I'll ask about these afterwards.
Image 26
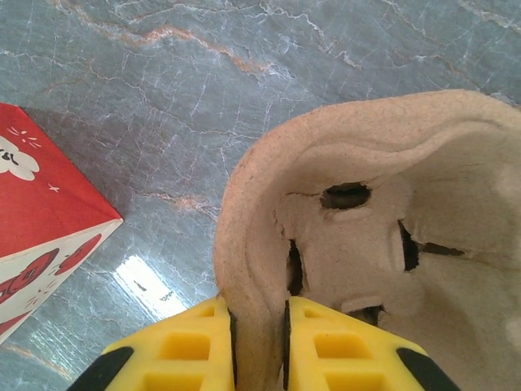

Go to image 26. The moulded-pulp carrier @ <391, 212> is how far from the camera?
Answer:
Roughly 126 millimetres.
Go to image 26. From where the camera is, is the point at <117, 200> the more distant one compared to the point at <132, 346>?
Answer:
Yes
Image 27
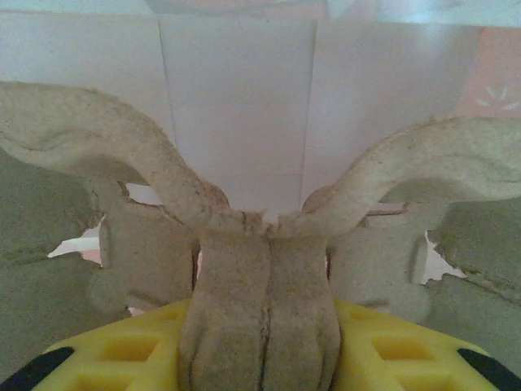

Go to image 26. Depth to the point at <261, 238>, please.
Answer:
Roughly 91 millimetres.
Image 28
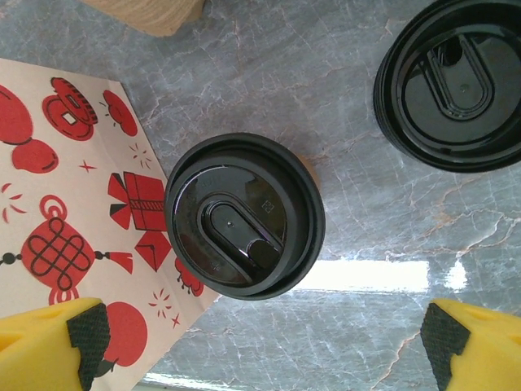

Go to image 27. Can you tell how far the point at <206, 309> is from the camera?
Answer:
63 millimetres, roughly.
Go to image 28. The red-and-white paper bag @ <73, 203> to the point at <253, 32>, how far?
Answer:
172 millimetres or so.
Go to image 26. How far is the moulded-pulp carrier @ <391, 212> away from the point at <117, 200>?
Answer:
Just about 182 millimetres.
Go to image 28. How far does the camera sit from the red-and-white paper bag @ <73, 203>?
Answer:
It's 189 millimetres away.
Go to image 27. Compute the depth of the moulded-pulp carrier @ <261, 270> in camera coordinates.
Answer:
About 64 millimetres.
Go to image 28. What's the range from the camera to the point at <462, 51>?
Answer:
Its depth is about 167 millimetres.
